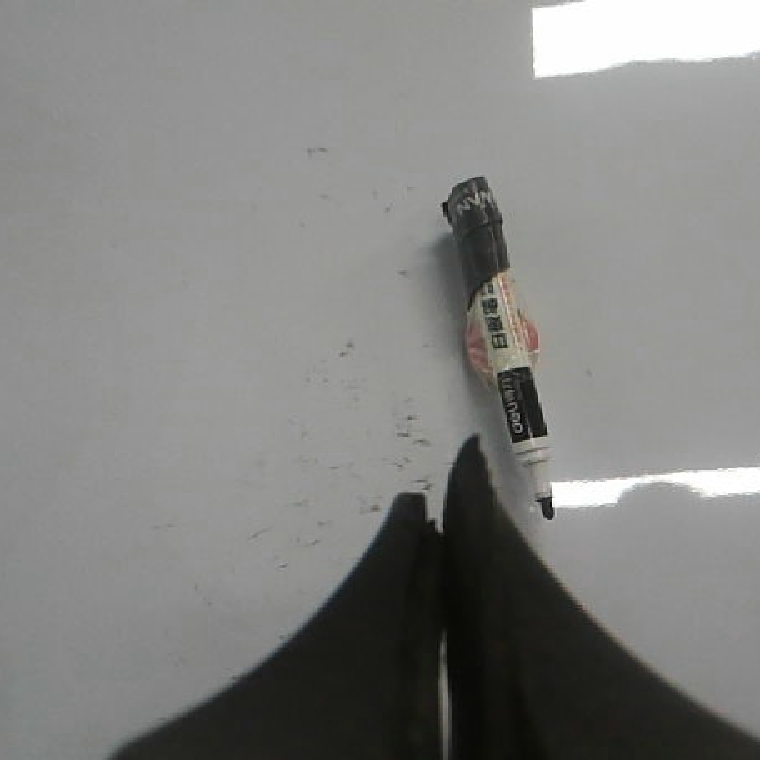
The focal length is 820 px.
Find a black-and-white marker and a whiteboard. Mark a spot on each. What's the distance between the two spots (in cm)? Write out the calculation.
Black-and-white marker: pixel (499, 342), depth ≈ 31.7 cm
Whiteboard: pixel (115, 300), depth ≈ 35.4 cm
Difference in the image plane ≈ 16.4 cm
Depth difference = 35.4 − 31.7 = 3.7 cm
Straight-line distance = √(difference in the image plane² + depth difference²) = √(16.4² + 3.7²) = 16.8 cm
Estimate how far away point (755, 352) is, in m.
0.340
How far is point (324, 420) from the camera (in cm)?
33.9
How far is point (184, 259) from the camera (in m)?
0.357
